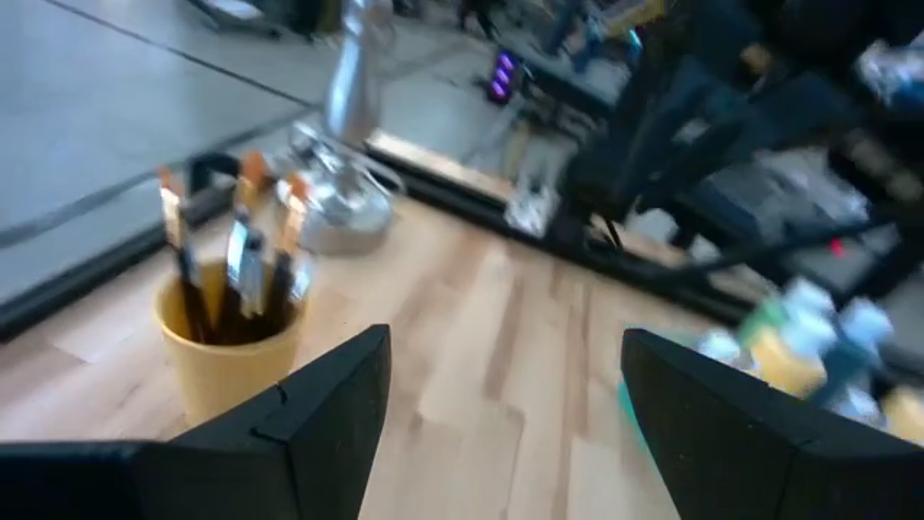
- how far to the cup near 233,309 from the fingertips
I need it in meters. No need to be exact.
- 0.24 meters
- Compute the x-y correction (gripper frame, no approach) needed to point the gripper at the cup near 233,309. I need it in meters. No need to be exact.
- left by 0.16 meters; down by 0.07 meters
